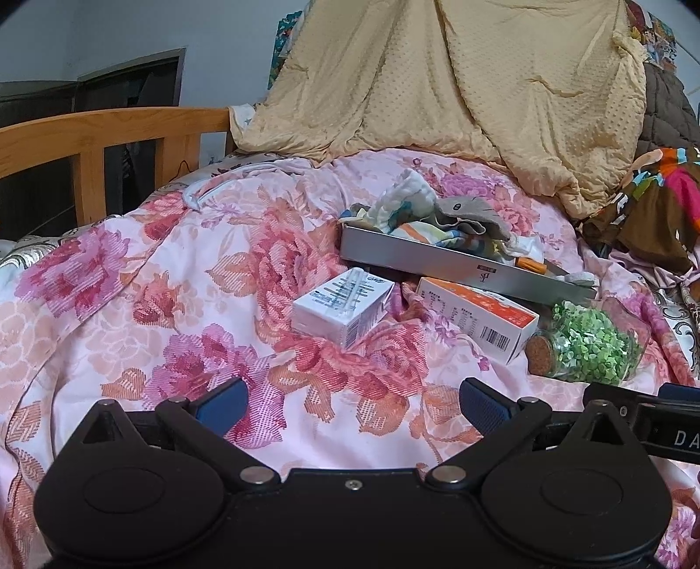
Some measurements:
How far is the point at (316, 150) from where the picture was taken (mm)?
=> Seen from the camera, the point at (316, 150) lies at a depth of 720 mm.
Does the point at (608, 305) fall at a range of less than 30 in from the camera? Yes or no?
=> Yes.
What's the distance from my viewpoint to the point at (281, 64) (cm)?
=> The range from the camera to the point at (281, 64) is 99.7 cm.
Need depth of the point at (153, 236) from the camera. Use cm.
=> The estimated depth of the point at (153, 236) from the camera is 22.7 cm.
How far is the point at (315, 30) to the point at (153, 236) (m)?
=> Taking depth into account, the point at (315, 30) and the point at (153, 236) are 1.106 m apart.
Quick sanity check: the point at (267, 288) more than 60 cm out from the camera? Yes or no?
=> No.
